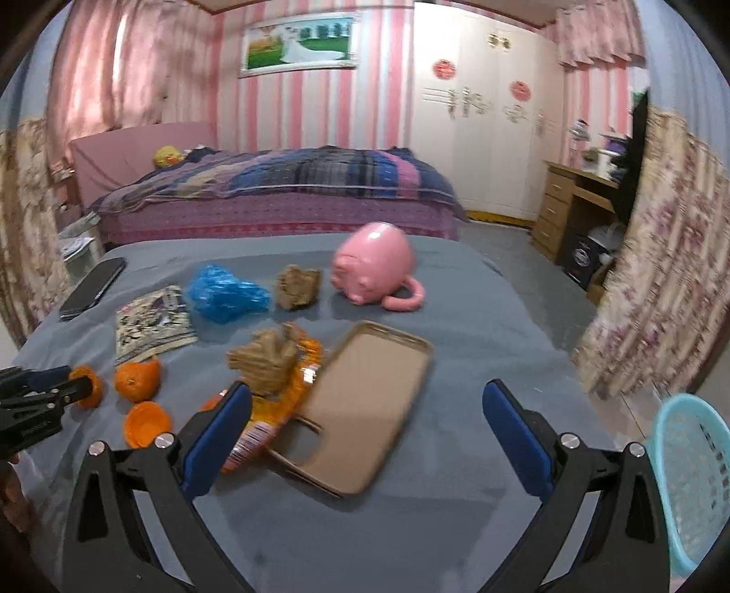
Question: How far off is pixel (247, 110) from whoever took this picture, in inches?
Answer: About 96.3 inches

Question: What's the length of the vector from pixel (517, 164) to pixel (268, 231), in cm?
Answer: About 233.2 centimetres

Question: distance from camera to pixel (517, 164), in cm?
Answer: About 216.8 centimetres

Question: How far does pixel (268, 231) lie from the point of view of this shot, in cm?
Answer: About 118.2 centimetres

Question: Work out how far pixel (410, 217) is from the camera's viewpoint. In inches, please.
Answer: About 44.5 inches

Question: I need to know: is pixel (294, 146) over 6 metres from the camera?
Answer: No

